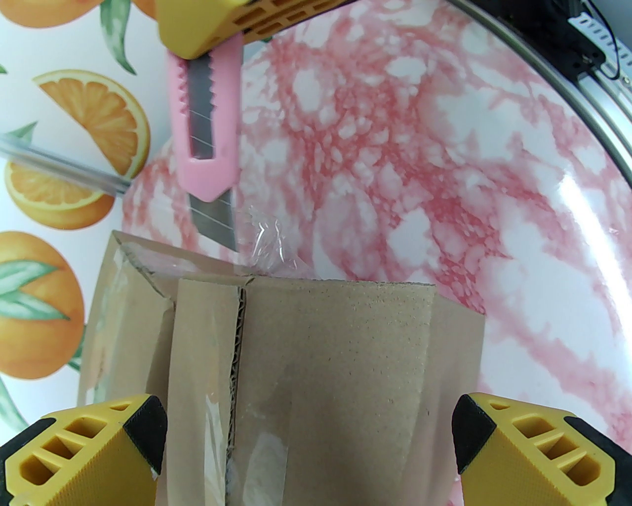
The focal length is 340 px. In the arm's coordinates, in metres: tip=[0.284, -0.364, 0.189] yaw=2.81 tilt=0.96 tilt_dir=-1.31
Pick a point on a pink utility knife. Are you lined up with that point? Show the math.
Pink utility knife: at (205, 87)
Spot straight below the gripper: (439, 364)
Offset right in the picture ≈ -0.010 m
Offset up in the picture ≈ 0.101 m
Picture right, in the arm's axes = (cos(yaw), sin(yaw)) = (cos(2.81), sin(2.81)) = (-0.946, 0.326)
Picture up, in the arm's axes = (-sin(yaw), cos(yaw)) = (-0.326, -0.946)
Move = offset right × picture right + offset up × picture up = -0.010 × (-0.946, 0.326) + 0.101 × (-0.326, -0.946) = (-0.023, -0.099) m
Goal = tip + move = (0.284, -0.364) + (-0.023, -0.099) = (0.261, -0.463) m
Length of the move = √((-0.023)² + (-0.099)²) = 0.102 m
Lined up (within 0.02 m)? 0.102 ≥ 0.02, so no
